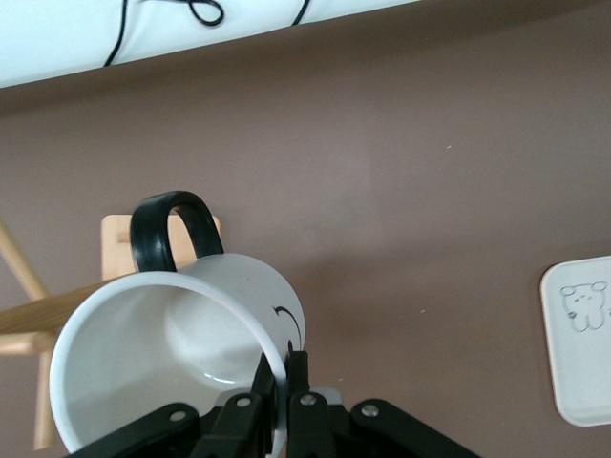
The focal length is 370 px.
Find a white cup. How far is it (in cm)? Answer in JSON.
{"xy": [182, 354], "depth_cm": 20.5}
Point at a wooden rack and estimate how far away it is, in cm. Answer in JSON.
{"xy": [48, 315], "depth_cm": 26.6}
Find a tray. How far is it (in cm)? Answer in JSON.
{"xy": [579, 343], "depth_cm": 48.4}
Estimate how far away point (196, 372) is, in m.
0.21
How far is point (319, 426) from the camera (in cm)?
10.1
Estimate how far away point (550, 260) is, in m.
0.48
